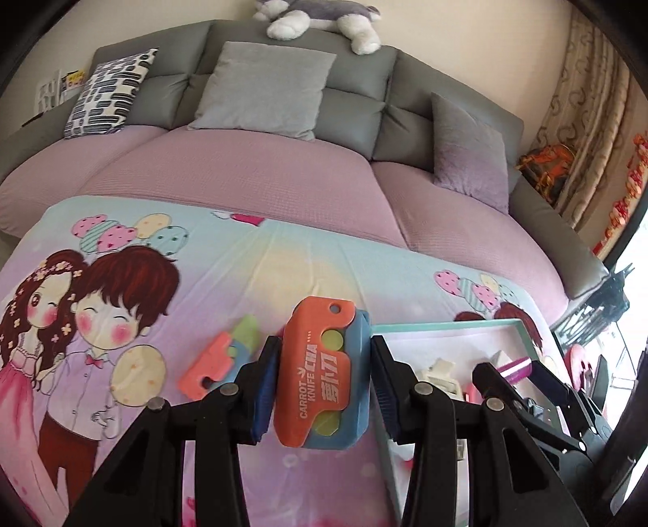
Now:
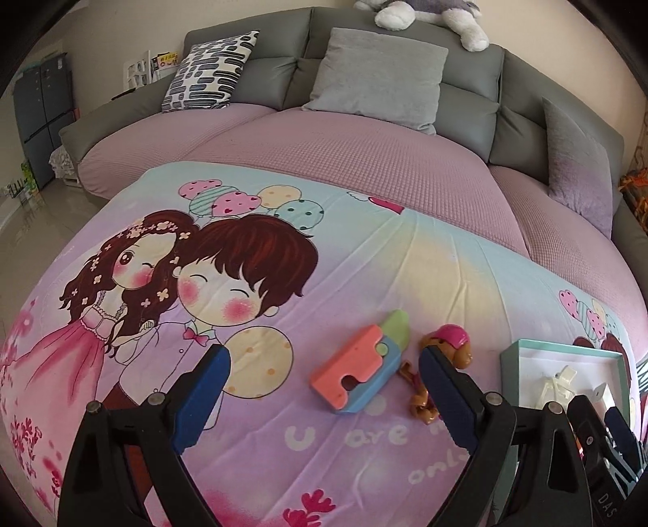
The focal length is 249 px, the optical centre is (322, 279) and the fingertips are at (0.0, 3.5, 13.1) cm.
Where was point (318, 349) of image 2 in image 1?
[184, 358]
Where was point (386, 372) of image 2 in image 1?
[236, 370]
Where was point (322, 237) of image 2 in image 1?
[185, 259]
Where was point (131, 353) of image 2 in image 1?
[51, 384]
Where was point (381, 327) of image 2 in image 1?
[231, 332]
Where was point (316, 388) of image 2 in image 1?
[182, 390]
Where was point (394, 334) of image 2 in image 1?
[243, 337]
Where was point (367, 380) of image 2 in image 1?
[220, 379]
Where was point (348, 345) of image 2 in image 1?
[204, 352]
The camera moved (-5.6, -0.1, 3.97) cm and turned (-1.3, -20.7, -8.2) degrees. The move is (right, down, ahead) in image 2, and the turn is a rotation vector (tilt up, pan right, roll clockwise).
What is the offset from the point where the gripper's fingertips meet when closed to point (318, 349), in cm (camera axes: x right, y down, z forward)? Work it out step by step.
Same point in image 1: (184, 358)
Lens distortion: too large to triangulate
Estimated depth ≈ 19.4 cm
Right of the camera = (x - centre x) × depth / focal length = (318 - 322) × 19.4 / 249 = -0.3 cm
Down from the camera = (y - centre y) × depth / focal length = (349 - 279) × 19.4 / 249 = 5.5 cm
Offset = (right, down, depth) - fingertips = (-0.3, 5.5, 19.4) - (0.0, 3.5, 13.1) = (-0.3, 2.0, 6.3) cm
Would the fingertips close on that exact spot? no
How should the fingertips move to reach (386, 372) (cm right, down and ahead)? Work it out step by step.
Same point in image 1: (236, 370)
Lens distortion: too large to triangulate
Estimated depth ≈ 17.2 cm
Right of the camera ≈ 4.7 cm
Down from the camera ≈ 6.9 cm
Offset = (right, down, depth) - fingertips = (4.7, 6.9, 17.2) - (0.0, 3.5, 13.1) = (4.7, 3.4, 4.1) cm
Would the fingertips close on that exact spot? no
